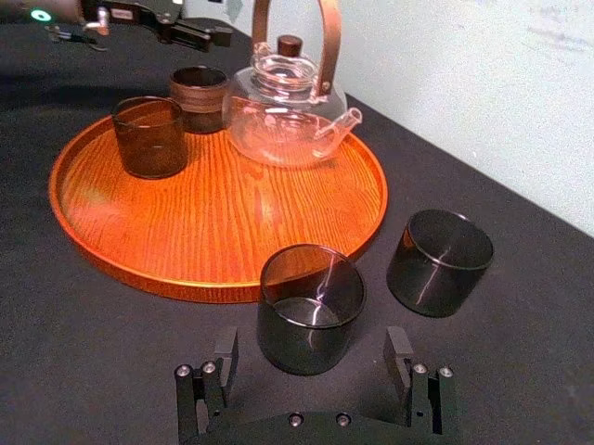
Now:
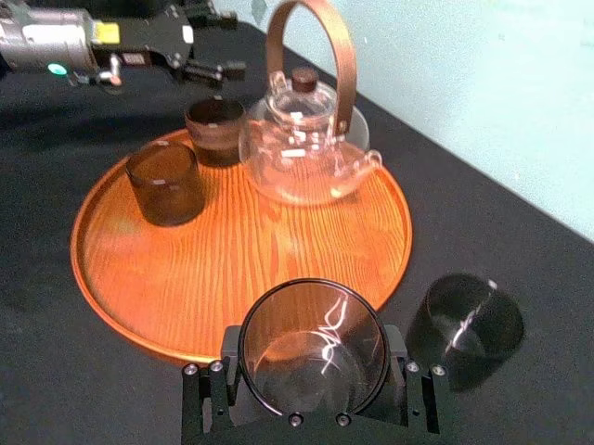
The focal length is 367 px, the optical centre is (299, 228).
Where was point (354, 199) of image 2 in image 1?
[331, 165]
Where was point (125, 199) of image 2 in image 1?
[105, 155]
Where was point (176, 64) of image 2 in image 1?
[166, 21]
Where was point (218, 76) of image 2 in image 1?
[206, 37]
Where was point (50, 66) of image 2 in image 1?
[34, 12]
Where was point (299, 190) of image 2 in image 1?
[281, 149]
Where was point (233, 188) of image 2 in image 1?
[215, 151]
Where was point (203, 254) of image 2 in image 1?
[187, 203]
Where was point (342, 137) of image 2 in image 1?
[325, 98]
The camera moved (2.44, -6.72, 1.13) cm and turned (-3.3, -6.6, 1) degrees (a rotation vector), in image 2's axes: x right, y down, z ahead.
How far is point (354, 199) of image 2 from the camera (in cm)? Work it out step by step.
Same point in image 1: (331, 165)
Lens distortion: small
Corrected for the turn = (331, 165) rotated by (3.3, 6.6, -1) degrees = (374, 141)
Disparity in y = 141 - 199 = -58 px
Pixels from centre = 141 - 228 = -87 px
Depth = (focal length × move down - pixels from centre × move ahead) / disparity = (367 × (-6.72) - (-87) × 1.13) / (-58) = (-2466.24 - (-98.31)) / (-58) = -2367.93 / (-58) = 40.8 cm
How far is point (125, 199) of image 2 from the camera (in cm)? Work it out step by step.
Same point in image 1: (105, 155)
Lens distortion: small
Corrected for the turn = (105, 155) rotated by (3.3, 6.6, -1) degrees = (153, 140)
Disparity in y = 140 - 199 = -59 px
Pixels from centre = 140 - 228 = -88 px
Depth = (focal length × move down - pixels from centre × move ahead) / disparity = (367 × (-6.72) - (-88) × 1.13) / (-59) = (-2466.24 - (-99.44)) / (-59) = -2366.8 / (-59) = 40.1 cm
